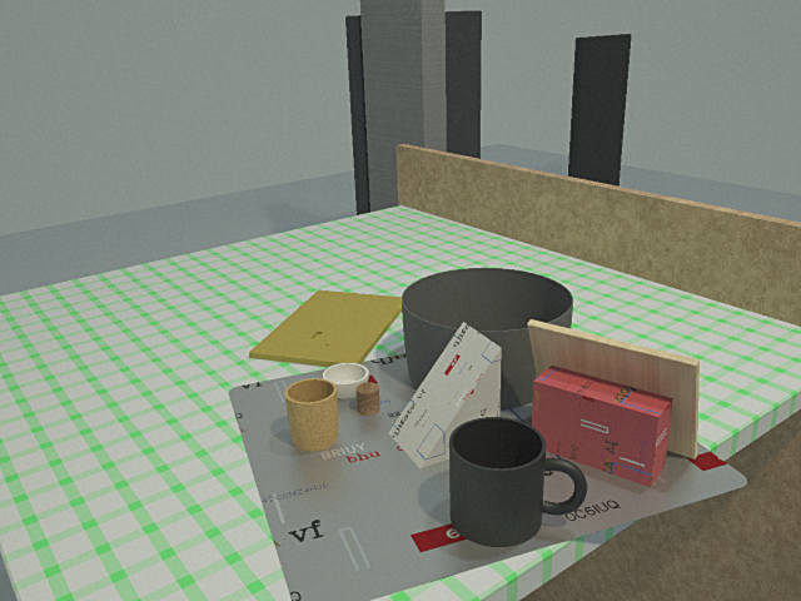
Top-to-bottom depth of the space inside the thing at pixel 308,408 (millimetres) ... 48
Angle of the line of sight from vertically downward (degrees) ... 68
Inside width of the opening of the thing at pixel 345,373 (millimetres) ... 45
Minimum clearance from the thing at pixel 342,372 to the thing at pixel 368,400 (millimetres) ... 14
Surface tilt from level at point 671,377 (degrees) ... 70
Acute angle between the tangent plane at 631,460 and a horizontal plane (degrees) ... 90
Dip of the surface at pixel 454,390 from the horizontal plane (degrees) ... 50
